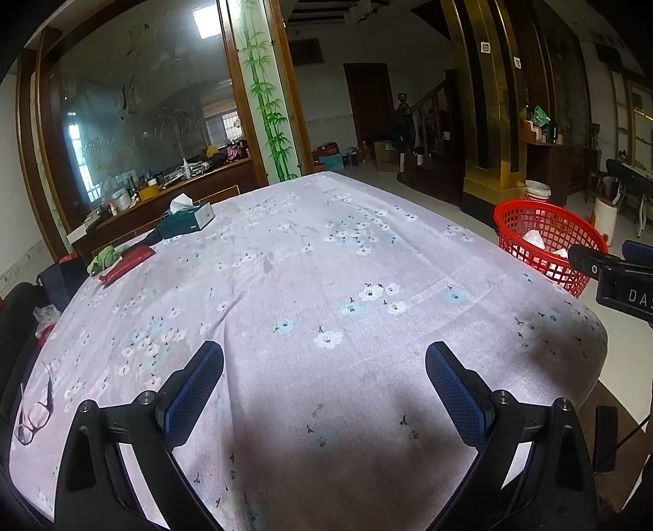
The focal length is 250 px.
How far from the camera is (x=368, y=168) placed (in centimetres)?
403.9

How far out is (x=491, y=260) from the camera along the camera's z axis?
255mm

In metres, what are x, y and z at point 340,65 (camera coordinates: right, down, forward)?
(0.287, -3.928, 3.579)

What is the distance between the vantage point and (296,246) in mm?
390

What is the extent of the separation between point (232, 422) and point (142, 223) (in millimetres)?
1241

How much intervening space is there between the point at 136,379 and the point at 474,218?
7.947 ft

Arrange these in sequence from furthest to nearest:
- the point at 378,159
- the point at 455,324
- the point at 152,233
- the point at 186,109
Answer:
the point at 378,159 → the point at 186,109 → the point at 152,233 → the point at 455,324

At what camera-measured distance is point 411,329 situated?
0.211 metres

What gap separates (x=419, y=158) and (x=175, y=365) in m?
3.564

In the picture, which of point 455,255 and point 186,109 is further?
point 186,109

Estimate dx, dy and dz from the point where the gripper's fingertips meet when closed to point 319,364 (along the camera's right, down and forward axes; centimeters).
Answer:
(-0.4, 4.3, 7.1)

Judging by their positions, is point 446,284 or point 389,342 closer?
point 389,342

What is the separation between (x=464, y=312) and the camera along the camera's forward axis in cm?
21.0

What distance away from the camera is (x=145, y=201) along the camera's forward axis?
0.960 meters

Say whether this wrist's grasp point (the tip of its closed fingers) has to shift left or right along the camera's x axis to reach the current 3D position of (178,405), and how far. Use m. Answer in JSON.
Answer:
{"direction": "left", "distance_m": 0.049}

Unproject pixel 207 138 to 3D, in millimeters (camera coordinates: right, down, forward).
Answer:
(-611, -696, 1074)

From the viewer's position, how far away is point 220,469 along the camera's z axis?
126 millimetres

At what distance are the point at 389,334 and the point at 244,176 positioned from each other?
1.146m

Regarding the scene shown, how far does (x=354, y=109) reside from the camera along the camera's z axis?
4.131 m

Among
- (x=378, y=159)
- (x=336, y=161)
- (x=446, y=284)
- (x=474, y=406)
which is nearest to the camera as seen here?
(x=474, y=406)

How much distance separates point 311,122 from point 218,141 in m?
3.659

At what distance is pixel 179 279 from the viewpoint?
383 millimetres

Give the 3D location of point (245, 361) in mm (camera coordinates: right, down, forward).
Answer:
(-74, 84, 216)

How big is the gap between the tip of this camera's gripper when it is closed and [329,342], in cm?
9.5

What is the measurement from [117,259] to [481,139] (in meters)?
2.357

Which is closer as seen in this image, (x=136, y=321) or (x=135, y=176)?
(x=136, y=321)

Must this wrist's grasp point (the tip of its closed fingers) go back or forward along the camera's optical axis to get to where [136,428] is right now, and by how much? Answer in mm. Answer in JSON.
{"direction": "back", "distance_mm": 85}
